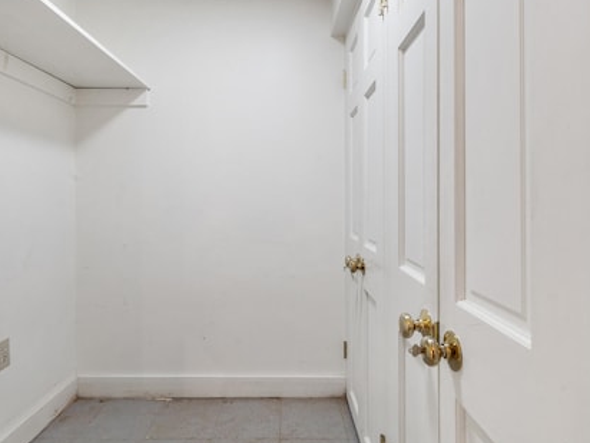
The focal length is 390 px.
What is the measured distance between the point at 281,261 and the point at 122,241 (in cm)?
88

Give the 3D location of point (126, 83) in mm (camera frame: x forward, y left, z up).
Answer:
(1961, 895, 729)

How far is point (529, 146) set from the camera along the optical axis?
1.74 feet

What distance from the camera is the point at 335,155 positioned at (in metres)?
2.13

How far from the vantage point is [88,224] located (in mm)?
2072

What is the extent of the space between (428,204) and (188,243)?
155 centimetres

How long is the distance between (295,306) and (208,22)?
161 centimetres

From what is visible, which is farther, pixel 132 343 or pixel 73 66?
pixel 132 343

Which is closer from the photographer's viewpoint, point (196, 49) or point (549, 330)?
point (549, 330)

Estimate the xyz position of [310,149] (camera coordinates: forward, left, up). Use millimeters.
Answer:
(2126, -71, 394)

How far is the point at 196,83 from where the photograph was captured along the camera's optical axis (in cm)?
205

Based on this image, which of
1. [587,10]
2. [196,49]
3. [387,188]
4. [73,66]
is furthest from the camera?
[196,49]

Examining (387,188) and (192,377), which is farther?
(192,377)

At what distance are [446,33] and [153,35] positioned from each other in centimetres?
178

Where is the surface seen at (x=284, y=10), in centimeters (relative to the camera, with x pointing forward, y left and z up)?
(206, 7, 115)

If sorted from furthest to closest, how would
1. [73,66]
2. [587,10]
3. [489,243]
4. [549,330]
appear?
1. [73,66]
2. [489,243]
3. [549,330]
4. [587,10]

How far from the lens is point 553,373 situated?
50 cm

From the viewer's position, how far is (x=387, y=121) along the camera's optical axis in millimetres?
1206

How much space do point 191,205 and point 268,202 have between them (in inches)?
16.7

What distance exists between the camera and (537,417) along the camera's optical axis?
1.75 feet

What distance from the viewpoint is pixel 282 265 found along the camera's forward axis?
2171 millimetres

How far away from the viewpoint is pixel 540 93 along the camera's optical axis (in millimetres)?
498

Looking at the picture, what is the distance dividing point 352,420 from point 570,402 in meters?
1.68
